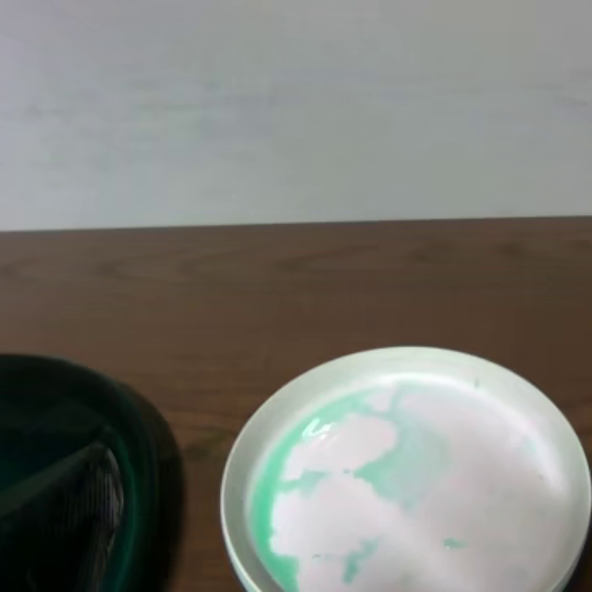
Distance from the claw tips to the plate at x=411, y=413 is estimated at 23.9 cm.
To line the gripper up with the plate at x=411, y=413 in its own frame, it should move 2.2 cm right and 13.3 cm down.
